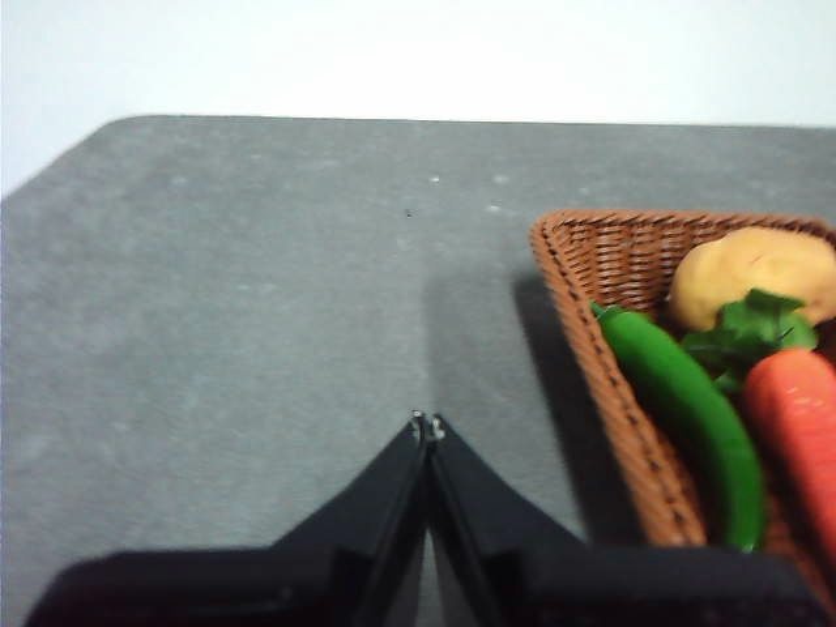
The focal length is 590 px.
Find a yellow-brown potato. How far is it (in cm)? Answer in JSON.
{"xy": [773, 260], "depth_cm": 31.4}
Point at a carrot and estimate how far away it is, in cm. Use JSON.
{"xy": [790, 385], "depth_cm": 26.4}
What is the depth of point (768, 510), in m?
0.251
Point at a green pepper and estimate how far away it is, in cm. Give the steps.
Pixel: (672, 384)
Endpoints: (632, 312), (762, 534)
Size in the image = sqrt((762 - 632)**2 + (534 - 312)**2) = 257 px
Real size ~ 12.3 cm
Depth = focal length * real size / size in the image = 590 * 12.3 / 257 = 28.2 cm
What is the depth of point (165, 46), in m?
0.667
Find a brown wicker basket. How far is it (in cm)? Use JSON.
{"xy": [602, 255], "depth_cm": 37.7}
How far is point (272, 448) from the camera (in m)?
0.281
